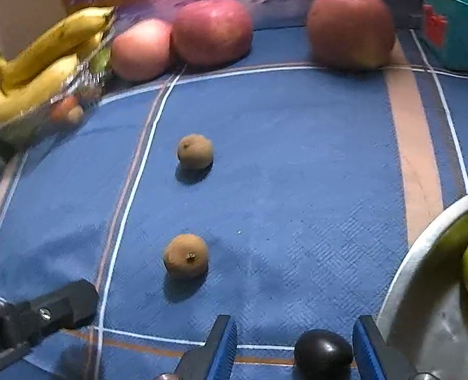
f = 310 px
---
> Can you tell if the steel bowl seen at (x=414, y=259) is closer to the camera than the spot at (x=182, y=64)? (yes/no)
yes
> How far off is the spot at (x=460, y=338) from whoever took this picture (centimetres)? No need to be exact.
12
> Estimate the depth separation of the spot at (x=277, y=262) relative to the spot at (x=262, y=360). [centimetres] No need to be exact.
3
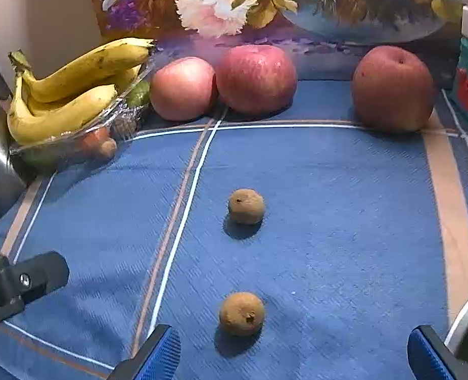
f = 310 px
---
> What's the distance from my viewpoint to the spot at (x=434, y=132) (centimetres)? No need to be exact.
24
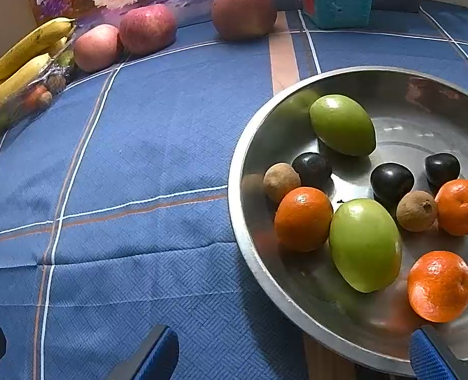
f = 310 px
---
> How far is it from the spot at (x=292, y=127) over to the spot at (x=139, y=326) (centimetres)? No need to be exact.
18
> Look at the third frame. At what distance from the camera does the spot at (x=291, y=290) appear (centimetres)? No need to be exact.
15
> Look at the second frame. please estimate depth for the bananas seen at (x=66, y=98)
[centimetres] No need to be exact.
33
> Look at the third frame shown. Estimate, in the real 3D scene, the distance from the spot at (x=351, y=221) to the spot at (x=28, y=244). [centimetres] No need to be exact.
27
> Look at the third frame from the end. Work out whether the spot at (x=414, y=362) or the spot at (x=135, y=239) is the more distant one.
spot at (x=135, y=239)
